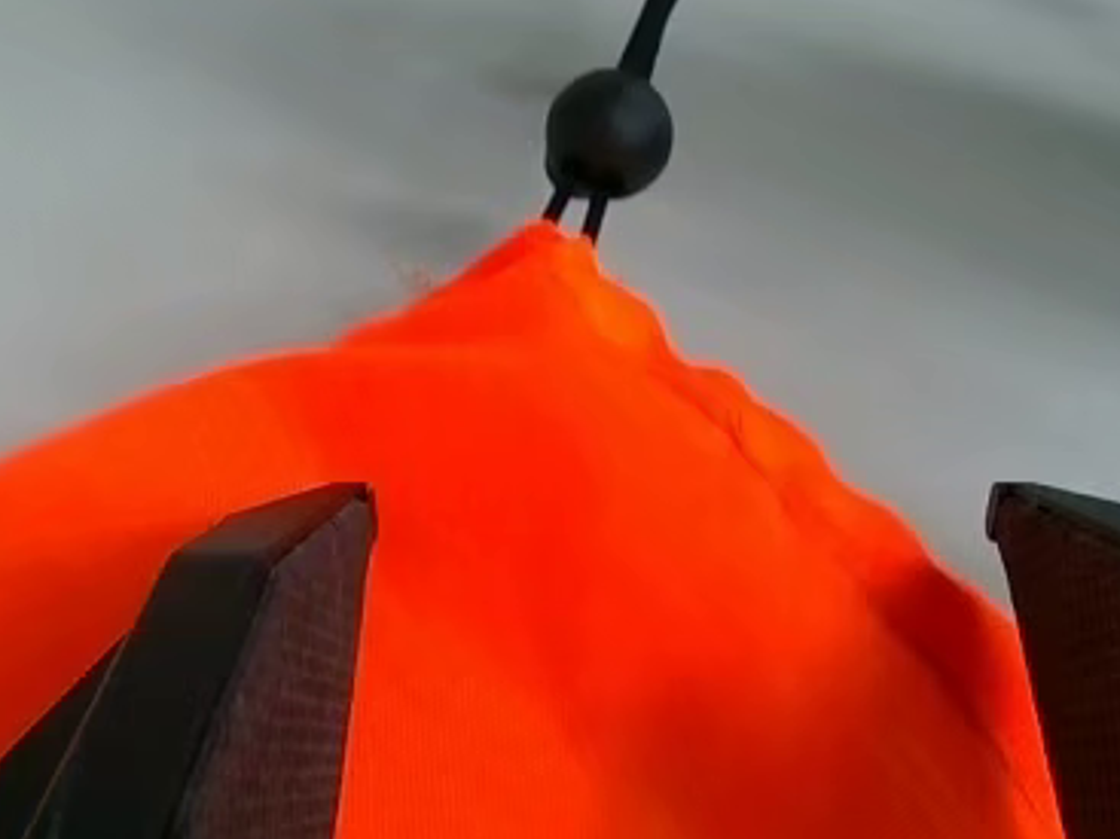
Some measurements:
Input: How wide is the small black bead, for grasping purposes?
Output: 15 millimeters
